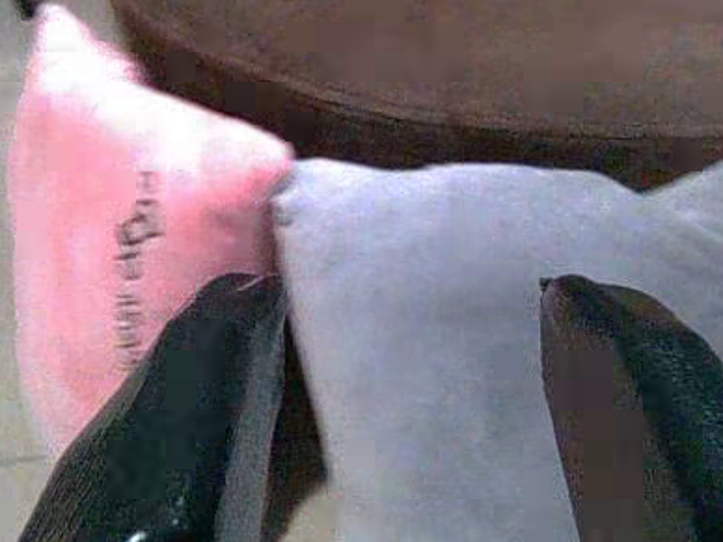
Is there a grey pillow in view? True or false?
true
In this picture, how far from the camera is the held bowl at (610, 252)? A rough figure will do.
I don't see the held bowl anywhere in the frame.
Pixel (438, 457) to pixel (222, 142), how far? A rough figure will do.
I'd say 0.19 m.
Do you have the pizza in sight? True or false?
false
